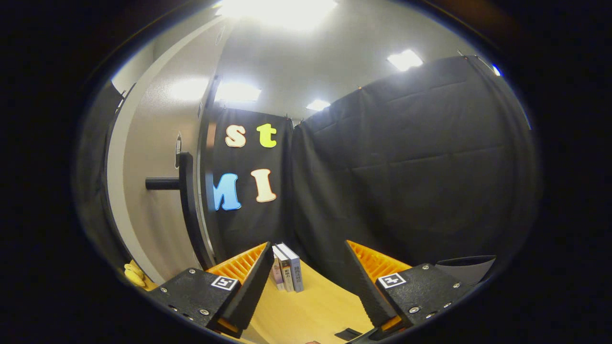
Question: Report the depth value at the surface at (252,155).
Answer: about 125.8 centimeters

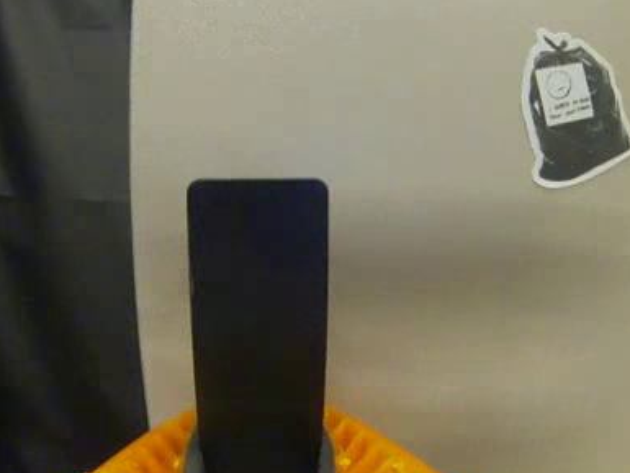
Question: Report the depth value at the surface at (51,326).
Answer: about 90.2 centimeters

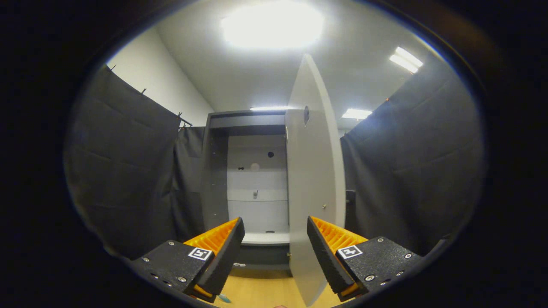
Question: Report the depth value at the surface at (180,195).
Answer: about 95.5 centimeters

